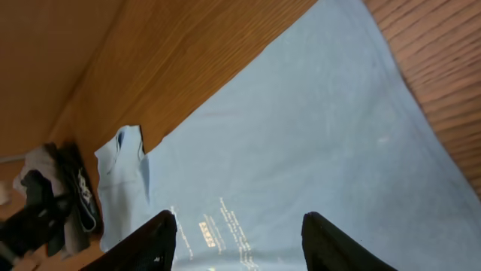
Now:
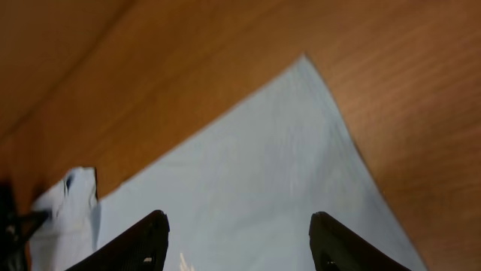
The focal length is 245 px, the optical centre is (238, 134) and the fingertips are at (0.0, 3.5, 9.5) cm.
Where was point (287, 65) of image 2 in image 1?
out of view
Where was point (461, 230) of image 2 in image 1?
out of view
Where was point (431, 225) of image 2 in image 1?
out of view
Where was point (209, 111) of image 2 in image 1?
[239, 56]
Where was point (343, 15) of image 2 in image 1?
out of view
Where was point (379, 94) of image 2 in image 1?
[434, 10]
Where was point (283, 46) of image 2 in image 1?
out of view
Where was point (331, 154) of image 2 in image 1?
[373, 89]
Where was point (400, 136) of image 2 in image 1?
[461, 60]
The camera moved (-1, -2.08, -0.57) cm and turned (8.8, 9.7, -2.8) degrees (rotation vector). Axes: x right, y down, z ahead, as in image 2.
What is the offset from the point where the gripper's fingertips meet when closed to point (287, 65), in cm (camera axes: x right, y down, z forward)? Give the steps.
Same point in image 1: out of view, so can't triangulate
Estimated depth ≈ 27.7 cm
Right of the camera = (x − centre x) × depth / focal length = (287 − 238) × 27.7 / 245 = 5.5 cm
Down from the camera = (y − centre y) × depth / focal length = (65 − 134) × 27.7 / 245 = -7.8 cm
Offset = (right, down, depth) − fingertips = (5.5, -7.8, 27.7) − (0.0, 3.5, 9.5) = (5.5, -11.3, 18.2) cm
Between the fingers? no
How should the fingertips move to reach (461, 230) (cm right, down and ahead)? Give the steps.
Same point in image 1: out of view, so can't triangulate
Estimated depth ≈ 20.2 cm
Right of the camera ≈ 18.6 cm
Down from the camera ≈ 8.0 cm
Offset = (right, down, depth) − fingertips = (18.6, 8.0, 20.2) − (0.0, 3.5, 9.5) = (18.6, 4.5, 10.7) cm
Between the fingers? no
